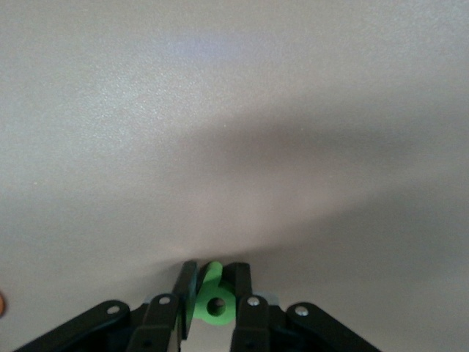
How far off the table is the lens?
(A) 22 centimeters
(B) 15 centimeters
(B)
